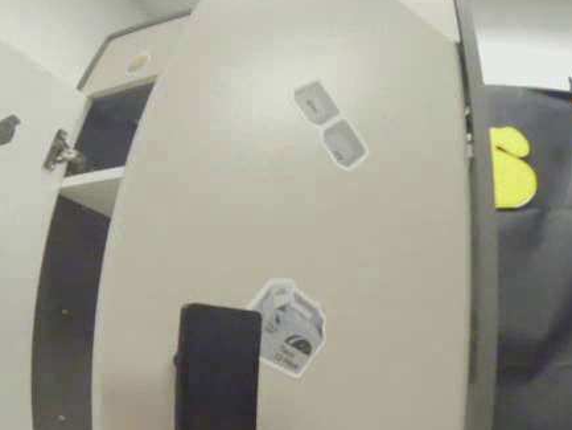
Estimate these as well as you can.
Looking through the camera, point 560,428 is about 23.3 in away.
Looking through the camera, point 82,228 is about 21.9 in away.
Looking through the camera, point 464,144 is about 13.3 in away.
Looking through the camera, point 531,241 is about 30.1 in away.
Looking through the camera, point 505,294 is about 29.1 in away.
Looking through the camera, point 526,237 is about 30.4 in away.
